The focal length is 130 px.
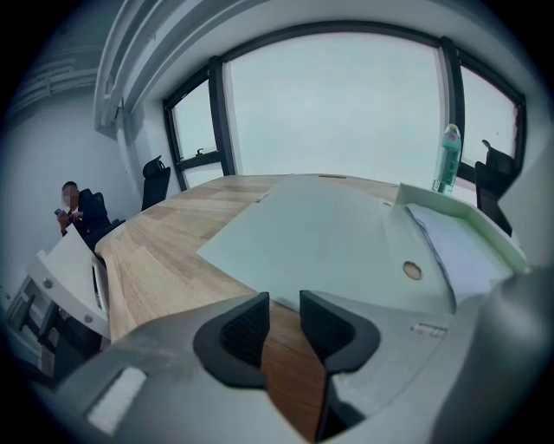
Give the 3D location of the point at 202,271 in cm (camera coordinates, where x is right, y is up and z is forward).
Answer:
(-9.6, -5.8, 14.0)

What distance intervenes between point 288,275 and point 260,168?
103.9cm

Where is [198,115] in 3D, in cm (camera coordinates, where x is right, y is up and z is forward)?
(-79.1, 105.7, 91.8)

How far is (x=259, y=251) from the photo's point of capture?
6.22 inches

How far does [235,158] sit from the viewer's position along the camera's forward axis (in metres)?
1.043

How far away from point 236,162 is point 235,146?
14.4 centimetres

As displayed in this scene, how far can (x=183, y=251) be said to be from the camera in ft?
0.574

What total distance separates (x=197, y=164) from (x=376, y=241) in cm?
161.5

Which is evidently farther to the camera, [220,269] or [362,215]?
[362,215]

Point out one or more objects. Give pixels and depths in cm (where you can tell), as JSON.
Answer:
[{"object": "person", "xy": [69, 204]}, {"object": "green cover", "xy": [320, 230], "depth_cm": 17.9}]

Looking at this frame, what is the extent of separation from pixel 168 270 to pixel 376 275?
26.3cm

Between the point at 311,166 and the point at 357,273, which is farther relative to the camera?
the point at 311,166

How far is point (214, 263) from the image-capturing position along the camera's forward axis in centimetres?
15.2

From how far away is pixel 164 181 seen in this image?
800 millimetres

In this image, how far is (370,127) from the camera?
0.572 meters

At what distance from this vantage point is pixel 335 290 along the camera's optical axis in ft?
0.378

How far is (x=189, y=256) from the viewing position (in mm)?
165

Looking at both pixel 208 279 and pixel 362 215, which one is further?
pixel 362 215
